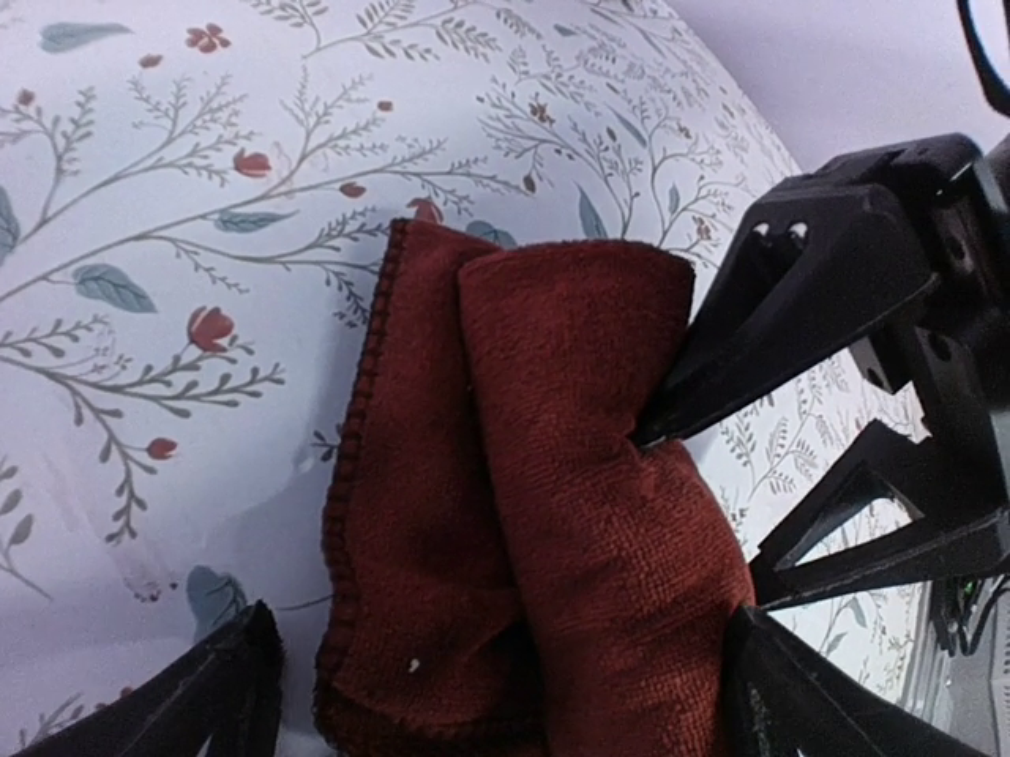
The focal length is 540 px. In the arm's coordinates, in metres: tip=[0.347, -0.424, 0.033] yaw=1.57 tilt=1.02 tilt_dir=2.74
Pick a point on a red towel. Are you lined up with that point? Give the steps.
Red towel: pixel (510, 551)
Where the gripper would land if lowered straight down: (483, 641)
Offset right in the picture ≈ 0.004 m
Offset up in the picture ≈ 0.019 m
Picture right, in the arm's axes = (cos(yaw), sin(yaw)) = (cos(1.57), sin(1.57)) = (0.001, 1.000)
Picture up, in the arm's axes = (-sin(yaw), cos(yaw)) = (-1.000, 0.001)
Move = offset right * picture right + offset up * picture up = 0.004 * (0.001, 1.000) + 0.019 * (-1.000, 0.001) = (-0.019, 0.004) m
Goal = tip + move = (0.347, -0.424) + (-0.019, 0.004) = (0.328, -0.420) m
Length of the move = sqrt((-0.019)^2 + 0.004^2) = 0.019 m
Lined up (within 0.02 m)? 0.019 < 0.02, so yes
